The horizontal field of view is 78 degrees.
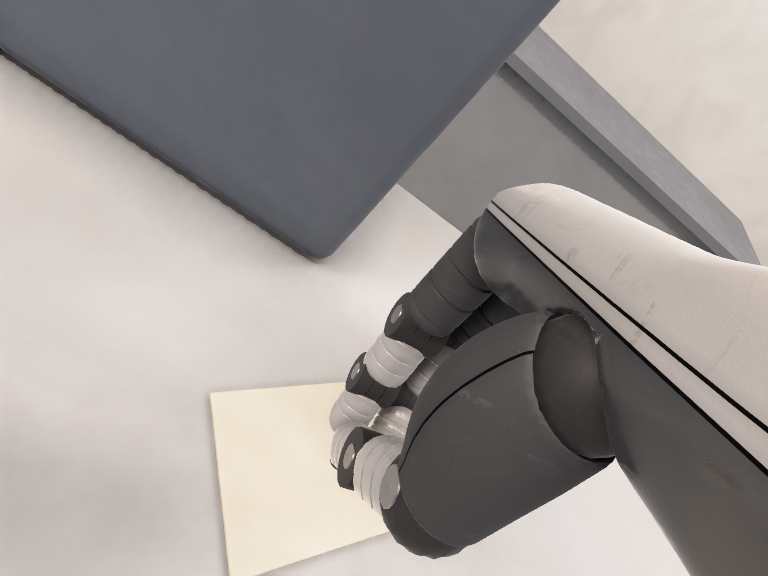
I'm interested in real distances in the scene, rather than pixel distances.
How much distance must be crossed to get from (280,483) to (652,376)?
230mm

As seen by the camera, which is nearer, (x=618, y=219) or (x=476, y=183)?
(x=618, y=219)

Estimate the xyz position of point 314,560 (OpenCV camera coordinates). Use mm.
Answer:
(-38, 148, 257)

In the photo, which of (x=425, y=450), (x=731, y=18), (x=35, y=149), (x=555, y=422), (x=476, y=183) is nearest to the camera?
(x=555, y=422)

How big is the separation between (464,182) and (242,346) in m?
1.817

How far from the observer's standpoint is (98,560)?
0.679 ft

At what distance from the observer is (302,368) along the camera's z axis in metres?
0.311

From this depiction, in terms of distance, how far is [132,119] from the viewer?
0.995 ft

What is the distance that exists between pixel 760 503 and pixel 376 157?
24.5cm

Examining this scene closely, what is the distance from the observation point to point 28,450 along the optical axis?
8.34 inches

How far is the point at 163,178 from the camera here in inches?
12.70

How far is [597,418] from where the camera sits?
9.3 cm

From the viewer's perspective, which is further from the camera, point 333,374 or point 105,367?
point 333,374

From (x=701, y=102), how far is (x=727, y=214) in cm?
77.5

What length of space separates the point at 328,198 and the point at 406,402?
0.481 feet

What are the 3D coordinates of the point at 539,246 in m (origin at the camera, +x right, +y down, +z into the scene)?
(0.041, -0.011, 0.124)

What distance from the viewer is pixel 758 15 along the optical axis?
87.92 inches

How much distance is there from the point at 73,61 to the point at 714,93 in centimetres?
307.7

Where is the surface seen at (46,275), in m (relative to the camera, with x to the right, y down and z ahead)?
(-0.180, -0.007, 0.252)

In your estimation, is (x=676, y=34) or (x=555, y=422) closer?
(x=555, y=422)

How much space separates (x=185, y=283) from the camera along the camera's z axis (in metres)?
0.294

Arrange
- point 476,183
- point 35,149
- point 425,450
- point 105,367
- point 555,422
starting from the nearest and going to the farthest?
point 555,422 → point 425,450 → point 105,367 → point 35,149 → point 476,183

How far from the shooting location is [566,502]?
0.387 m
